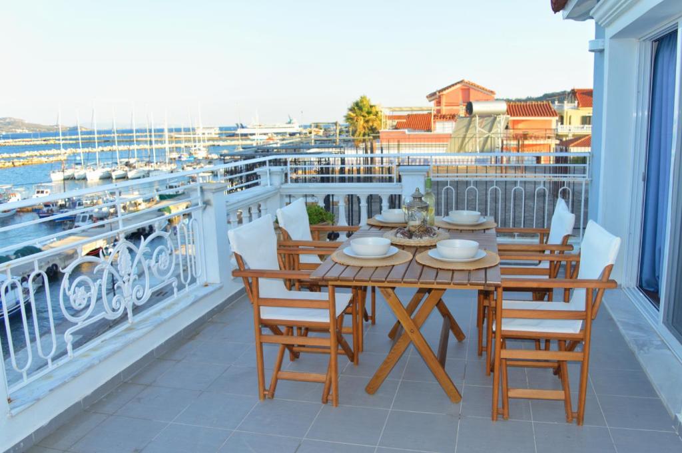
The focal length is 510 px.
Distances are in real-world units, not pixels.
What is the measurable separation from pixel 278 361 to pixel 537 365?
134 centimetres

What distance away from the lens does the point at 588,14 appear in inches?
189

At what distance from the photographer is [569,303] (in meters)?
2.79

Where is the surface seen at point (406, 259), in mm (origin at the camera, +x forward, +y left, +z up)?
(2658, -341, -169)

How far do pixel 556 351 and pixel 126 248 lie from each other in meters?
2.46

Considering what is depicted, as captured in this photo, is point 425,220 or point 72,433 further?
point 425,220

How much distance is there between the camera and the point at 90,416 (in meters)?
2.58

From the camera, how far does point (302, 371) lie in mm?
3100

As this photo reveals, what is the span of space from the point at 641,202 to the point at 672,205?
1.05 metres

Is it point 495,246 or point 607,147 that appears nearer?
point 495,246

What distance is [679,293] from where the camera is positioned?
2.98 metres

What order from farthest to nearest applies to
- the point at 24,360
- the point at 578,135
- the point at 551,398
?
the point at 578,135
the point at 24,360
the point at 551,398

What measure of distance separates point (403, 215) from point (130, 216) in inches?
70.5

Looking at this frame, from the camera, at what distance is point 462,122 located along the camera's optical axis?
16422mm

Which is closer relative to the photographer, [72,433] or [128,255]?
[72,433]

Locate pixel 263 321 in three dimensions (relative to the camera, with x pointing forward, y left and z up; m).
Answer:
(2.71, 0.41, -0.50)

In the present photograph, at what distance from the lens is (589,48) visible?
4363 millimetres

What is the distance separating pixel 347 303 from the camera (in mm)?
2893

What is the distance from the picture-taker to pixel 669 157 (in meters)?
3.42

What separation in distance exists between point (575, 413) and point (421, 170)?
300 centimetres

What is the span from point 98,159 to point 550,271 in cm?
4989

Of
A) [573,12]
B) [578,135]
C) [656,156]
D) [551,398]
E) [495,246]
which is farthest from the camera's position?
[578,135]

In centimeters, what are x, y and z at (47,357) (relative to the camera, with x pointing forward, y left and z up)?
(259, 148, -66)
